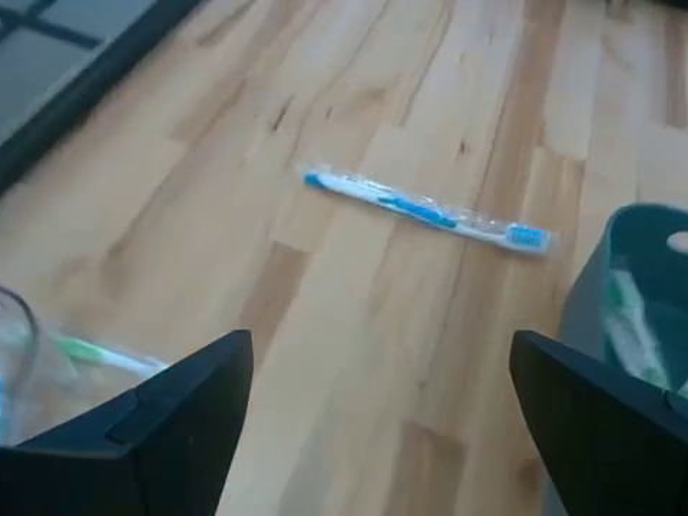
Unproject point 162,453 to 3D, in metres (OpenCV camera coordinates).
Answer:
(-0.025, 0.027, 0.063)

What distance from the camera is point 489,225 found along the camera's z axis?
0.347m

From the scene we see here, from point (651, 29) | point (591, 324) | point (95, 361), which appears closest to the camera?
point (591, 324)

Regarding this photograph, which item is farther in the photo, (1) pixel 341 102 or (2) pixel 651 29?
(2) pixel 651 29

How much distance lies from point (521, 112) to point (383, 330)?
0.255 meters

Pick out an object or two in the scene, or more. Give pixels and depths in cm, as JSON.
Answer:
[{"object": "blue brush", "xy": [432, 212], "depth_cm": 34.8}]

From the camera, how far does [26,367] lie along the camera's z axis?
0.275 m

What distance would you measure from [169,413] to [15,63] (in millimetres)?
1955

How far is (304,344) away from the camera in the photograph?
29.4 centimetres

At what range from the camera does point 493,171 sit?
381 millimetres

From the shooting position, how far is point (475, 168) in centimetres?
38.2

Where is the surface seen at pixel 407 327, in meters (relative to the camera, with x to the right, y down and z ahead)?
(0.042, 0.046, 0.305)

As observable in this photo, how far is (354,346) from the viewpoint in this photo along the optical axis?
0.295 meters

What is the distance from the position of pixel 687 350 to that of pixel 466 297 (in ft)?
0.474

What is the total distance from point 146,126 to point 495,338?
319mm

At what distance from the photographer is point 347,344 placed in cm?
29.6

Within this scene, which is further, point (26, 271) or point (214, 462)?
point (26, 271)

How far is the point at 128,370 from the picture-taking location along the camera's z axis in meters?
0.278
